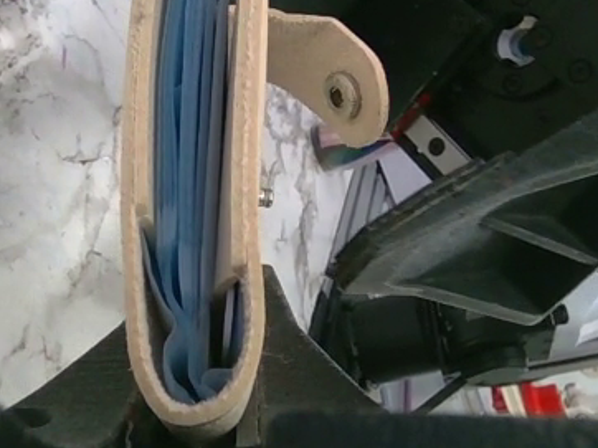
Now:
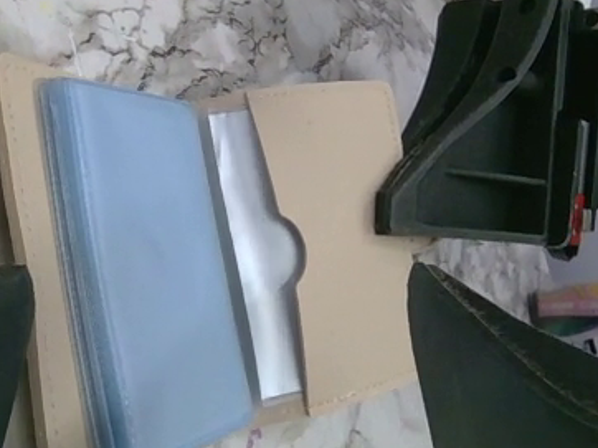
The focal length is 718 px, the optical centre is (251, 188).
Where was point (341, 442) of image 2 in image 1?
[75, 262]
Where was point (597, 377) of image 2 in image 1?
on the gripper
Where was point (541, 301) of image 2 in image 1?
[321, 133]
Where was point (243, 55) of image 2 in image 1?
out of view
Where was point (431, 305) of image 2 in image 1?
on the gripper
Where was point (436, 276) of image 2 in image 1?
on the gripper
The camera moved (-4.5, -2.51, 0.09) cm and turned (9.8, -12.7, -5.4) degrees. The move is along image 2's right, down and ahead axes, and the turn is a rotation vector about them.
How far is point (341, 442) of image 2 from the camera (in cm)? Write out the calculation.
Same point in image 1: (75, 262)
Lens distortion: small
Without the rotation = (75, 262) rotated by (-9.8, 12.7, 5.4) degrees = (223, 376)
Parallax in x = 223 - 341 = -118 px
Pixels from centre = 223 - 251 = -28 px
Depth = (focal length × move right - pixels from centre × move ahead) / parallax = (718 × (-4.5) - (-28) × 0.09) / (-118) = (-3231 - (-2.52)) / (-118) = -3228.48 / (-118) = 27.4 cm
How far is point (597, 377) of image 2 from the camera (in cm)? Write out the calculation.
Same point in image 1: it moves with the camera, so can't triangulate
Estimated depth ≈ 8.6 cm
